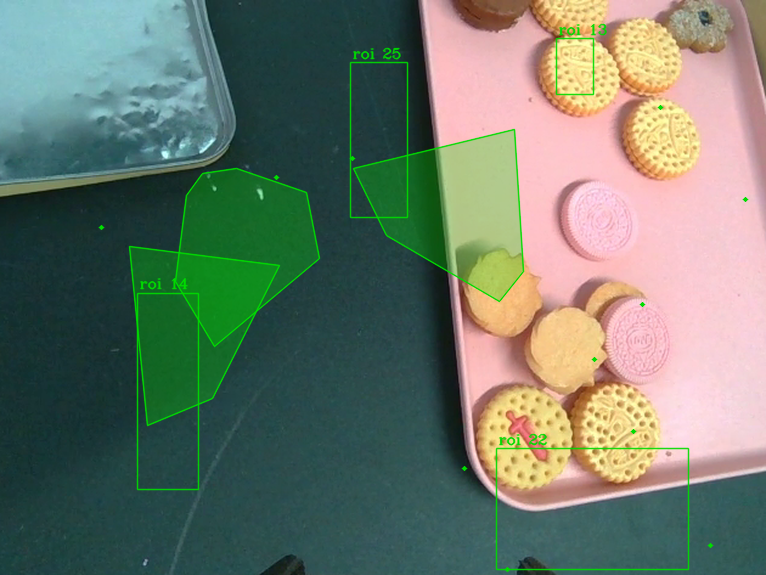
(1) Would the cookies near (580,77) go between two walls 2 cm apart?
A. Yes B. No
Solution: B
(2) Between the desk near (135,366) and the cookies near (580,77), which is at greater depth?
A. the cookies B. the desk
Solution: A
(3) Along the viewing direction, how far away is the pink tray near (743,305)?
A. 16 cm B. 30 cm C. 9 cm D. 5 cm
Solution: B
